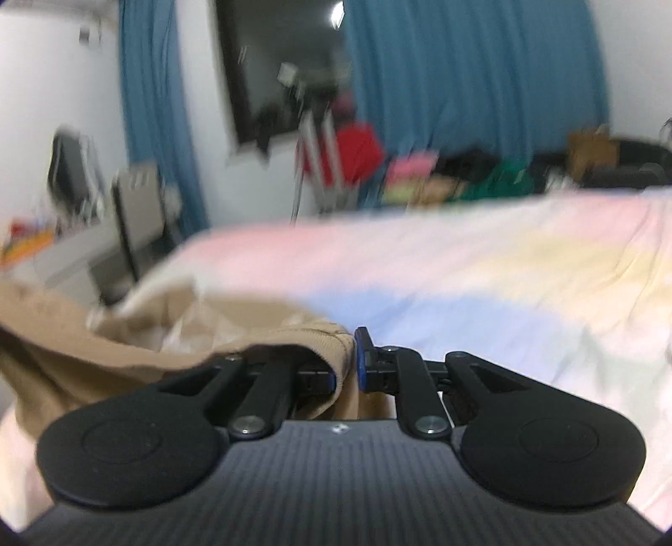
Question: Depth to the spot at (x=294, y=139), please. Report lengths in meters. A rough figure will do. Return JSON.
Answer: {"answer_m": 1.7}

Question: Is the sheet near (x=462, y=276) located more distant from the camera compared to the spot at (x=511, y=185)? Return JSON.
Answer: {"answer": false}

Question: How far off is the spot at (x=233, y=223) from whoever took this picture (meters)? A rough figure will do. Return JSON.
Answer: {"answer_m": 1.9}

